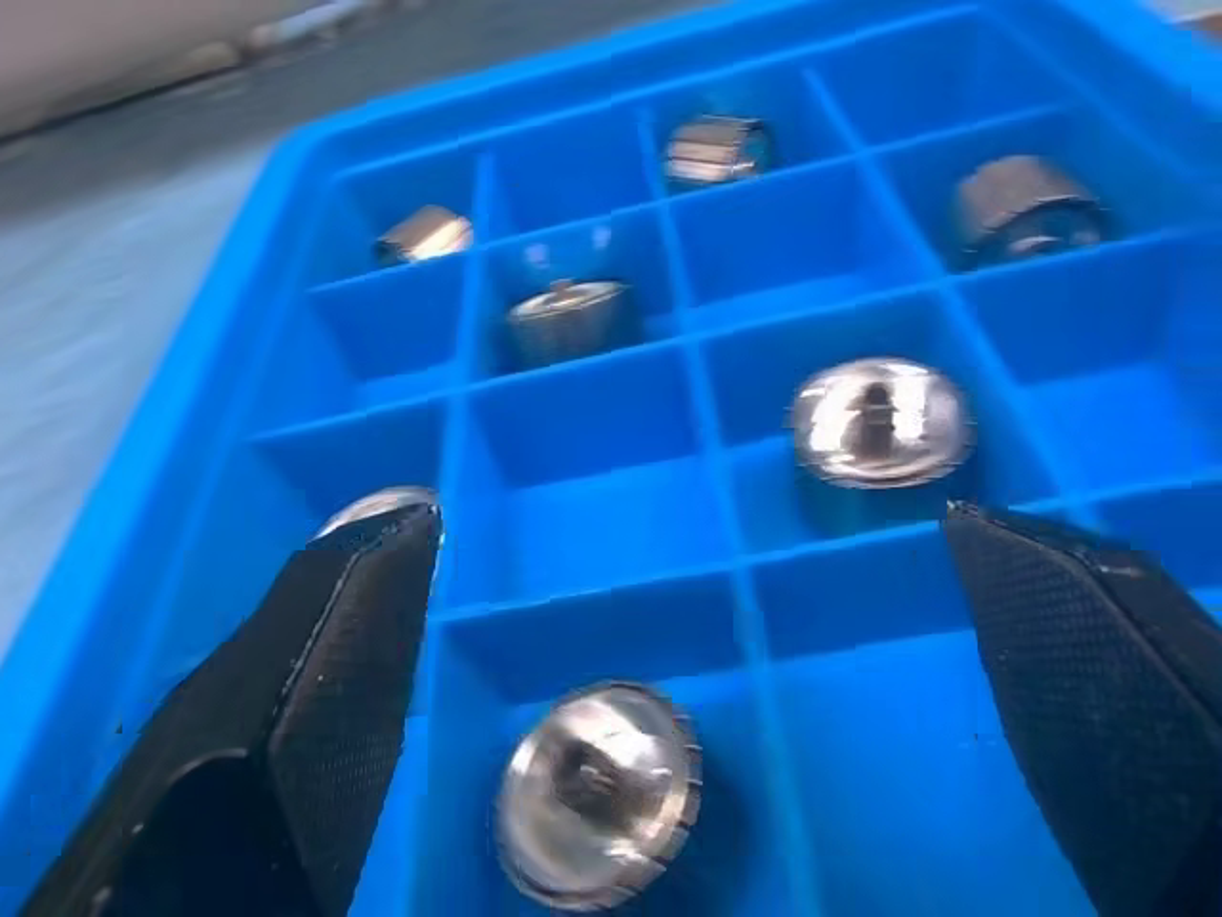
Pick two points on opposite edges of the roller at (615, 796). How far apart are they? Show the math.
Actual size ≈ 3.1 cm
Edge pixels: (497, 796), (699, 796)
Size in pixels = 699 - 497 = 202 px
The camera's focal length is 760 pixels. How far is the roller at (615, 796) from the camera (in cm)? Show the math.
Depth = focal length × actual size / size in pixels = 760 × 3.1 / 202 = 11.7 cm
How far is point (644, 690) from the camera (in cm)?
12.0
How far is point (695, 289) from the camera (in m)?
0.203
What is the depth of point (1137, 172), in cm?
15.6
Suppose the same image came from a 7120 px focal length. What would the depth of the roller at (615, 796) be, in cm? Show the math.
Depth = focal length × actual size / size in pixels = 7120 × 3.1 / 202 = 109.3 cm
